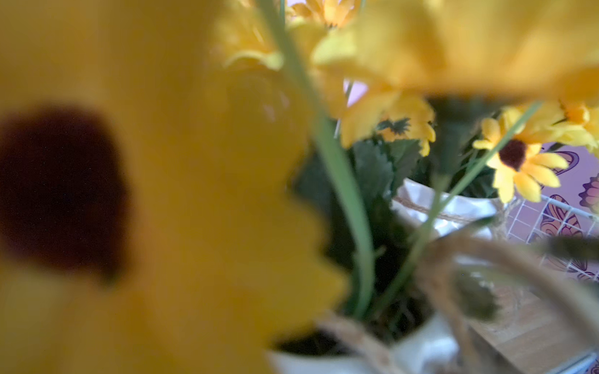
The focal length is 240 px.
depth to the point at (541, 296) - 6.0 cm
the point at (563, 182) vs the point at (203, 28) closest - the point at (203, 28)
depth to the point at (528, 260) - 6.2 cm
